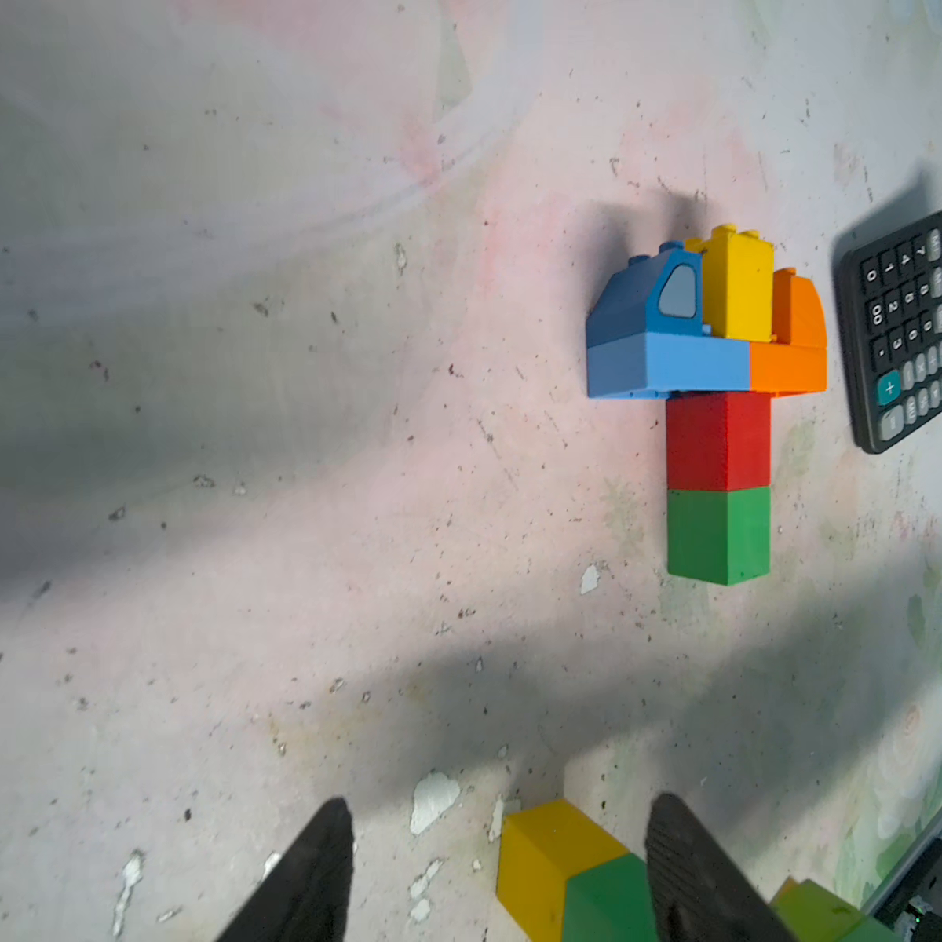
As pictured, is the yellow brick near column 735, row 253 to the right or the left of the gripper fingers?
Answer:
right
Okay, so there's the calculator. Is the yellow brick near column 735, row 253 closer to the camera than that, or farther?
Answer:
closer
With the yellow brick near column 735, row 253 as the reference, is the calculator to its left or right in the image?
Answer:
right
